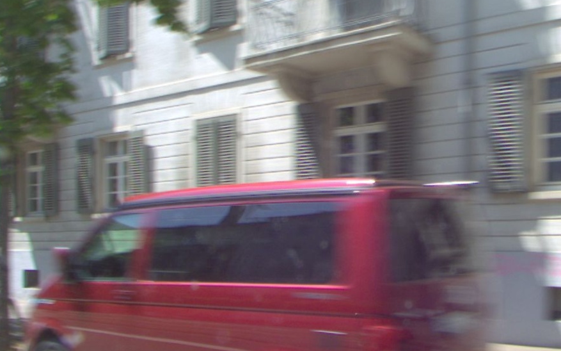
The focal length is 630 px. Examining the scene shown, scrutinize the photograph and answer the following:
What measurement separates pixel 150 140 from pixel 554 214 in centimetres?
889

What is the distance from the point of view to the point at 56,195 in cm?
1627

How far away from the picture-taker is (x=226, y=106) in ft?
41.7

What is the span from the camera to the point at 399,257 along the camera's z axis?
3955 millimetres

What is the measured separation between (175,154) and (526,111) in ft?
24.8

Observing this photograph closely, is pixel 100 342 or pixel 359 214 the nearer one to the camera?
pixel 359 214

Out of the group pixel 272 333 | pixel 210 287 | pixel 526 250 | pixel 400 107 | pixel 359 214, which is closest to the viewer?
pixel 359 214

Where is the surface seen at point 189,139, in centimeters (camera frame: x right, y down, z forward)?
(-179, -67, 1340)

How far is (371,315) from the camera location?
3888 mm

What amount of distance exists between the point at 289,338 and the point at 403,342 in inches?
32.1

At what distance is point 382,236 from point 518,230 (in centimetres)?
530

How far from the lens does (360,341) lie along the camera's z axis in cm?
392

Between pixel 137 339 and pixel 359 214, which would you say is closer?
pixel 359 214

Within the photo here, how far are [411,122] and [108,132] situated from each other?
26.1 ft

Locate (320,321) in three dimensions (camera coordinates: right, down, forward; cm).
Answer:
(27, 93, 412)

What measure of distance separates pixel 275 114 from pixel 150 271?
6.81 m

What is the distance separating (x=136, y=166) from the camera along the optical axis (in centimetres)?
1428

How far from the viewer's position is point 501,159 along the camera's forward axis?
8699 mm

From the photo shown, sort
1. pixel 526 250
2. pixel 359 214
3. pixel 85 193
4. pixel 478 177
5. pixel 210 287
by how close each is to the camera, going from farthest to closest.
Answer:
pixel 85 193 → pixel 478 177 → pixel 526 250 → pixel 210 287 → pixel 359 214

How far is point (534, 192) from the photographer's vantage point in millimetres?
8491

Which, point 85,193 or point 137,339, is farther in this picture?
point 85,193

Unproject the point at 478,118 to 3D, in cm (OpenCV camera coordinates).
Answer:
(294, -84, 915)

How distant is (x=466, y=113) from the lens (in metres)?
9.08
